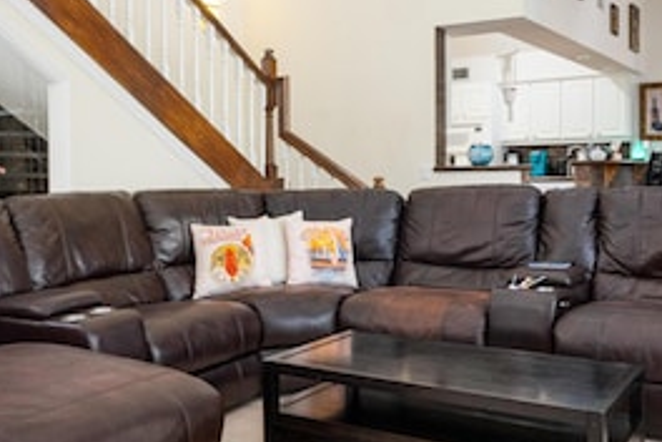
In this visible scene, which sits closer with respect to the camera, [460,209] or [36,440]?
[36,440]

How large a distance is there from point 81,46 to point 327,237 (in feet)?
5.63

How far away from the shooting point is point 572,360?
2.73 meters

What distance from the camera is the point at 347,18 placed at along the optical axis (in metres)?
6.57

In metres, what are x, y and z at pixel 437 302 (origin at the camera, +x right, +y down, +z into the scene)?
(0.49, 0.37, 3.59)

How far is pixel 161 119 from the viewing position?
4704mm

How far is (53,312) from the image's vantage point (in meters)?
2.94

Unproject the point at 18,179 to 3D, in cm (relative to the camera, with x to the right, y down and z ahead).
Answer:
(-192, -26, 468)

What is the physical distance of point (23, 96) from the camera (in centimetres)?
445

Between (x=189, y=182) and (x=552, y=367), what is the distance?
299 cm

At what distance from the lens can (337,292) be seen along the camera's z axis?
3.91m

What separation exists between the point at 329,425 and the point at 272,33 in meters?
5.12

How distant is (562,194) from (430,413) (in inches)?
72.9

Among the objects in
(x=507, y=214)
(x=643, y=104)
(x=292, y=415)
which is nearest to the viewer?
(x=292, y=415)

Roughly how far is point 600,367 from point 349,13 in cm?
461

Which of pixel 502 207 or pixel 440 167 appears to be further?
pixel 440 167

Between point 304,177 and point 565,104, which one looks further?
point 565,104

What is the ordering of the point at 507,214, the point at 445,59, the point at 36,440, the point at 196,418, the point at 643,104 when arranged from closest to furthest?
the point at 36,440 < the point at 196,418 < the point at 507,214 < the point at 445,59 < the point at 643,104

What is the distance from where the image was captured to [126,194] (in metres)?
4.13

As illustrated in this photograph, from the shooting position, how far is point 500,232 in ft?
13.4

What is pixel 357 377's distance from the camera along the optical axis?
8.16 ft

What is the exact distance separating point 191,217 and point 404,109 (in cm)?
266

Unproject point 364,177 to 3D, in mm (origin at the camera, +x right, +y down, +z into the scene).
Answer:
(284, -380, 6583)
